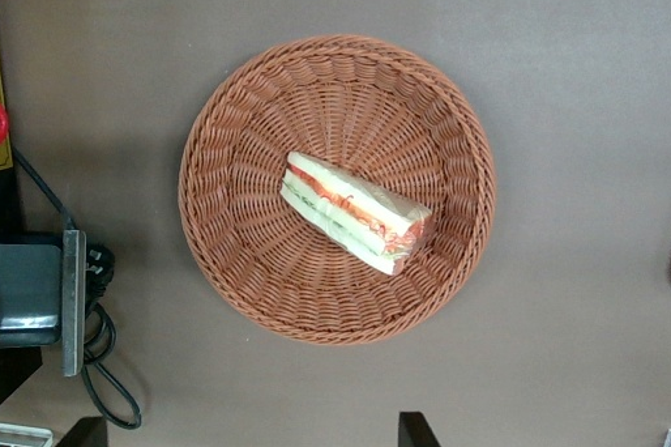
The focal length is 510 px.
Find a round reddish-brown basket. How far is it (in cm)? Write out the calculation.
Pixel: (353, 101)
Edges: (179, 189), (494, 189)
Size in pixels = 494 − 179 = 315 px
Real size ≈ 29.0 cm
Distance = focal length × real size ÷ size in pixels = 510 × 29.0 ÷ 315 = 47.0 cm
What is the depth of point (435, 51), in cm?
48.3
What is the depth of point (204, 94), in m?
0.501
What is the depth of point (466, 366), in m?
0.574
